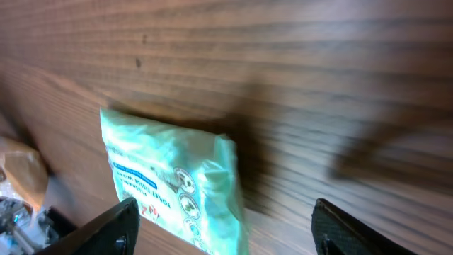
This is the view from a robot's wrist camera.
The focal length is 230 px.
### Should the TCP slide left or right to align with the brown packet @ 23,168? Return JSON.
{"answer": "left"}

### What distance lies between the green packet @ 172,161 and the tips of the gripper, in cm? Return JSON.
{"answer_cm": 3.9}

